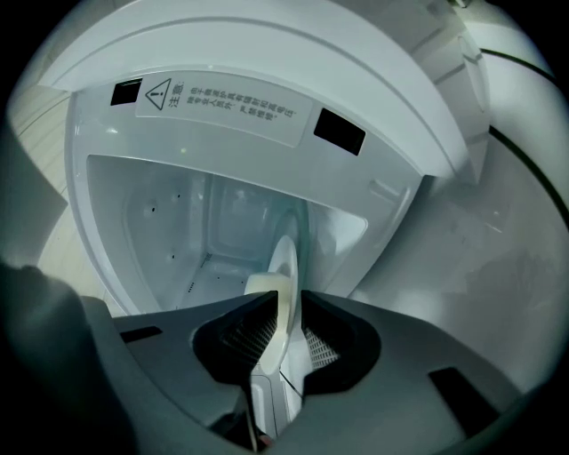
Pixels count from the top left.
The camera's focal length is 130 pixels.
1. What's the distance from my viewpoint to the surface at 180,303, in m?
0.212
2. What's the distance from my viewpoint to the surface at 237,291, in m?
0.308
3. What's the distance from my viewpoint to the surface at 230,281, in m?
0.327
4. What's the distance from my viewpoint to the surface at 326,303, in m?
0.078
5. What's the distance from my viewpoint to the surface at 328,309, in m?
0.071
